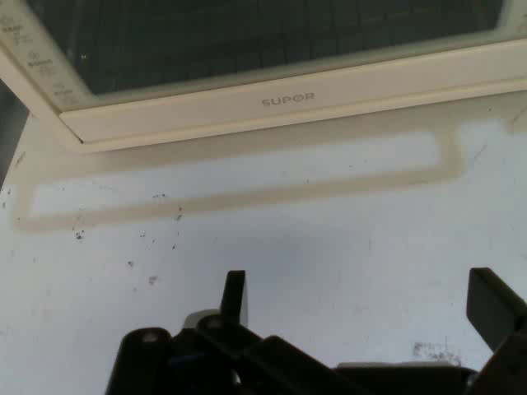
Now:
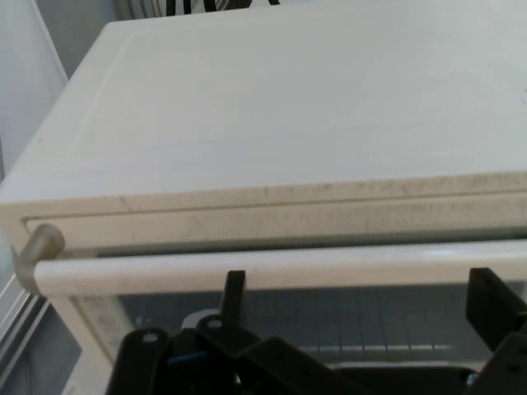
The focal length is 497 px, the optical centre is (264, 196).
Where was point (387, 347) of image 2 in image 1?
[363, 37]
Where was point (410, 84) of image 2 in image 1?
out of view
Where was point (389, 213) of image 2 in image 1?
out of view
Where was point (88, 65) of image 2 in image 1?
out of view
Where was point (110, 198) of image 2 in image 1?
out of view
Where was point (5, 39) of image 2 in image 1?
out of view
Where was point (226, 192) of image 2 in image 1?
out of view
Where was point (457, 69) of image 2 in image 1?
out of view
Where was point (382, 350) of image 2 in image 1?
[357, 43]
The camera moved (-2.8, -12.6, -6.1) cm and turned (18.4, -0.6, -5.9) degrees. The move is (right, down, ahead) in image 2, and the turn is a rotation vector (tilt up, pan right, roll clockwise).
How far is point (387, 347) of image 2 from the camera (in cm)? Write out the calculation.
Same point in image 1: (363, 37)
Lens distortion: small
Corrected for the turn = (363, 37) rotated by (-18.4, 0.6, 5.9) degrees = (371, 212)
Parallax in y = 212 - 347 = -135 px
Pixels from centre = 212 - 196 = 16 px
Depth = (focal length * move down - pixels from centre * move ahead) / parallax = (497 * (-12.6) - 16 * (-6.1)) / (-135) = (-6262.2 - (-97.6)) / (-135) = -6164.6 / (-135) = 45.7 cm
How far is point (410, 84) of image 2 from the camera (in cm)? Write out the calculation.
Same point in image 1: out of view, so can't triangulate
Depth by eye ~ 39.3 cm
